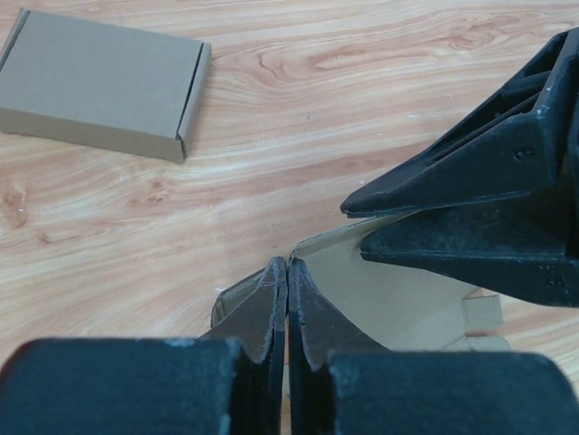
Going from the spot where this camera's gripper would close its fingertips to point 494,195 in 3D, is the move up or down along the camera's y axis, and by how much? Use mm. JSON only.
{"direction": "up", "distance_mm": 26}

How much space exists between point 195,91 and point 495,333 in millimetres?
260

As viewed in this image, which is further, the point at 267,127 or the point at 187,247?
the point at 267,127

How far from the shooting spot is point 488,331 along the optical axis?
260 millimetres

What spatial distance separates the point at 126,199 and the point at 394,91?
0.731 feet

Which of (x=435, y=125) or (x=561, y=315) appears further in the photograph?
(x=435, y=125)

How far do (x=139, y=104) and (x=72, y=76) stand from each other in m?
0.049

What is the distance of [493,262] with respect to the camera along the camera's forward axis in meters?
0.135

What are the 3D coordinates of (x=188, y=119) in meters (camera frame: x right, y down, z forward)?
(-0.067, -0.065, 0.259)

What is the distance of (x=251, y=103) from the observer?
0.300 metres

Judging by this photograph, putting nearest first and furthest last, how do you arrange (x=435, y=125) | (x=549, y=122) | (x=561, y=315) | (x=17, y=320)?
(x=549, y=122), (x=17, y=320), (x=561, y=315), (x=435, y=125)

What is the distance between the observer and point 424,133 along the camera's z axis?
308 mm

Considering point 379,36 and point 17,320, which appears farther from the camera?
point 379,36

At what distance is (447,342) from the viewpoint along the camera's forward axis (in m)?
0.246

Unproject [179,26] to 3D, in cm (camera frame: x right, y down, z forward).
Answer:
(-8.9, -15.4, 31.6)

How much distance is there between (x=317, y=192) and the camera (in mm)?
281

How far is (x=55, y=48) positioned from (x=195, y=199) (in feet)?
0.458

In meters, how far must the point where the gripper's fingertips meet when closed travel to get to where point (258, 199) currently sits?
0.131

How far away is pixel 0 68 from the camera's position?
257mm

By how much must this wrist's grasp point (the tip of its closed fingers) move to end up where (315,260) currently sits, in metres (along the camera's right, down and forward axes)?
(0.011, -0.002, 0.006)

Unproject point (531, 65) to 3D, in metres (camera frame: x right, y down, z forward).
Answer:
(0.098, -0.061, 0.157)

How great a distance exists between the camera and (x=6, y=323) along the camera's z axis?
0.761ft

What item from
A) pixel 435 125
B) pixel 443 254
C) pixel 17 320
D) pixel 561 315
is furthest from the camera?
pixel 435 125

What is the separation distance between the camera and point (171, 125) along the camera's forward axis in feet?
0.838

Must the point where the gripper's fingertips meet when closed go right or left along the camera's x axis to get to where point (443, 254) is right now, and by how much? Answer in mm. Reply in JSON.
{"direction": "right", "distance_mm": 59}

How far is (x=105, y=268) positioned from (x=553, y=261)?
238 millimetres

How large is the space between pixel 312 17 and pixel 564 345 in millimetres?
316
